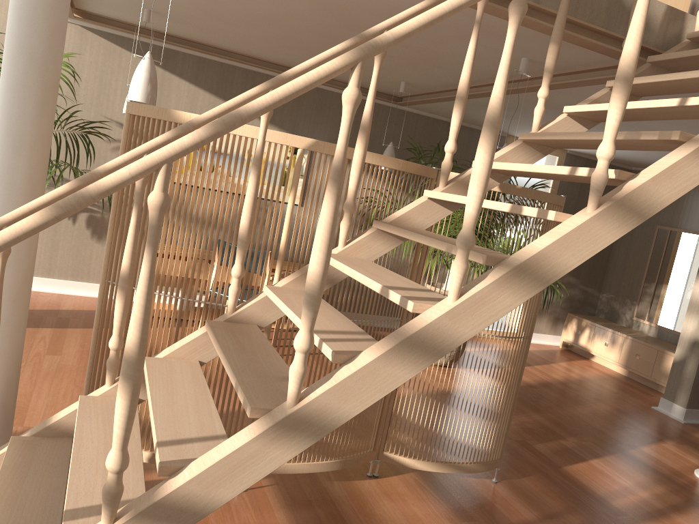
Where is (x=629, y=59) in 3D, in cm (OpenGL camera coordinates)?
(83, 60, -179)

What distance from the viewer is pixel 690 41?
3028mm

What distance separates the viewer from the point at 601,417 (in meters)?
5.05

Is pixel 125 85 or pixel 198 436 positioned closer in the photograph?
pixel 198 436

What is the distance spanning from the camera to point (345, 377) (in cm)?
163

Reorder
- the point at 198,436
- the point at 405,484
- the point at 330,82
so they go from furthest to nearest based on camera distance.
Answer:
the point at 330,82
the point at 405,484
the point at 198,436

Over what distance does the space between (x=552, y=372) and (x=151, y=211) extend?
5646 mm

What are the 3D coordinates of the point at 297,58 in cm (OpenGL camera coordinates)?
(-45, 179, -533)

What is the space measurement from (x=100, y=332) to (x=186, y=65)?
142 inches

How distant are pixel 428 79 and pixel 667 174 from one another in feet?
11.3

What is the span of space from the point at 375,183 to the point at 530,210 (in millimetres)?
4561

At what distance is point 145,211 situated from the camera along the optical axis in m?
2.59

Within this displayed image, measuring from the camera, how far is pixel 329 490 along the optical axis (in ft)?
9.76

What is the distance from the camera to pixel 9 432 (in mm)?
2536

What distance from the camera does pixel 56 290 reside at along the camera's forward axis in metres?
5.53

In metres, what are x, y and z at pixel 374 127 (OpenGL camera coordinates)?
(0.26, 1.41, -6.35)

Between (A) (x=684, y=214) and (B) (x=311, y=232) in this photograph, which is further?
(A) (x=684, y=214)

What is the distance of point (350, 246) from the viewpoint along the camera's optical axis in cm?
258

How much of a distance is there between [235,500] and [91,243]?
143 inches

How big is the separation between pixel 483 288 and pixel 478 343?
539 centimetres

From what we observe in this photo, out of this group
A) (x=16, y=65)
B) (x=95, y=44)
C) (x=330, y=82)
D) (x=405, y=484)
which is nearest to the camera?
(x=16, y=65)

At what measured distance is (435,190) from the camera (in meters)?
2.73

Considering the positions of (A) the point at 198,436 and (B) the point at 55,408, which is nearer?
(A) the point at 198,436
